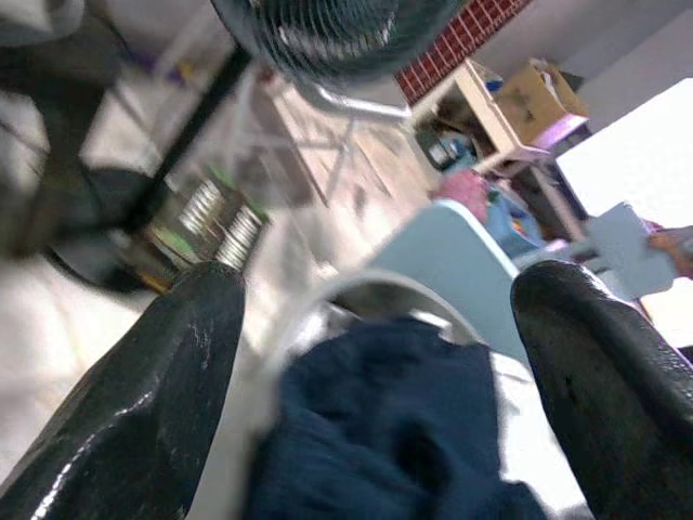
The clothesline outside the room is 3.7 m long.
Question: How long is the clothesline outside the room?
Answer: The clothesline is 3.7 m long.

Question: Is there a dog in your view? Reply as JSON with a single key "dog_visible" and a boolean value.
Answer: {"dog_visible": false}

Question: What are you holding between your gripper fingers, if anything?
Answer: Nothing, as far as can be seen.

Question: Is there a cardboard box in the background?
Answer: Yes, there is.

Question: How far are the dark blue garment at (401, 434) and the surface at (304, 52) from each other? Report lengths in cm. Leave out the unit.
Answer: 41.4

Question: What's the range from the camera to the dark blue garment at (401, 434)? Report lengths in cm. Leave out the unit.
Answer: 26.4

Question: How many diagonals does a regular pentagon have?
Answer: A regular pentagon has five diagonals.

